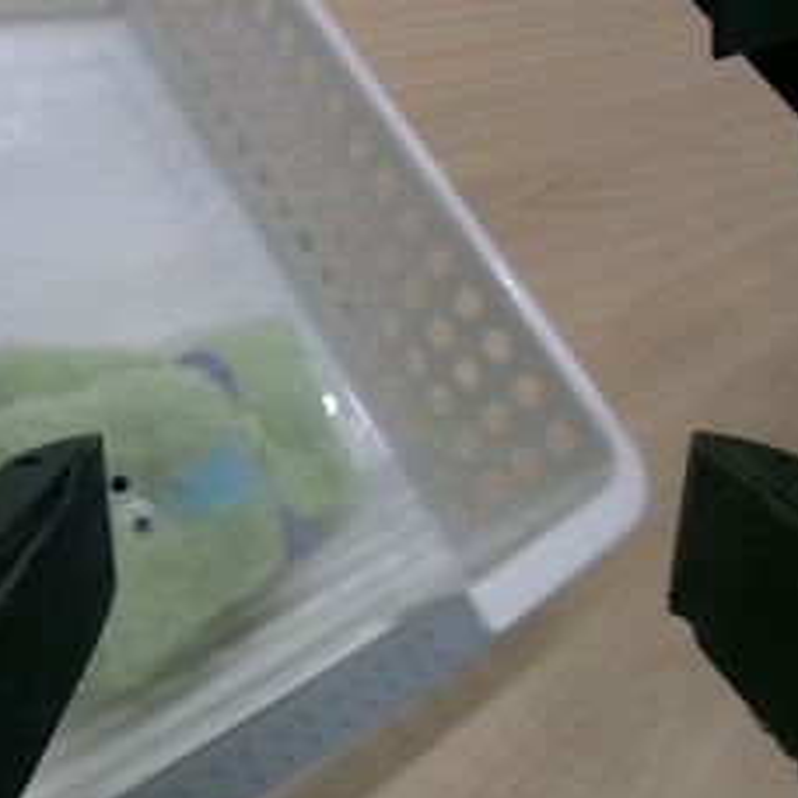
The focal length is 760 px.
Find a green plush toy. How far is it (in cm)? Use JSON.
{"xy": [229, 463], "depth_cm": 18.5}
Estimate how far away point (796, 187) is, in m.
0.448
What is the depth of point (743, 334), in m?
0.365
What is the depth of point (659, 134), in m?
0.425
